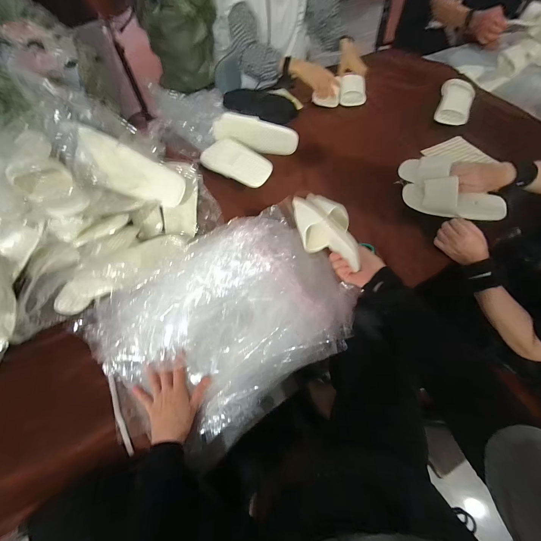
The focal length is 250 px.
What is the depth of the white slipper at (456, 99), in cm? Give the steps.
Opposite edges: (461, 79), (448, 125)
Real size across the line of sight ~ 17.6 cm
Size in pixels = sqrt((461 - 448)**2 + (125 - 79)**2) = 48 px
Distance from the camera = focal length * real size / size in pixels = 250 * 17.6 / 48 = 91.7 cm
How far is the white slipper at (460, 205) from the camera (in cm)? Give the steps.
Opposite edges: (401, 191), (506, 203)
Real size across the line of sight ~ 26.9 cm
Size in pixels = sqrt((506 - 401)**2 + (203 - 191)**2) = 106 px
Distance from the camera = focal length * real size / size in pixels = 250 * 26.9 / 106 = 63.4 cm
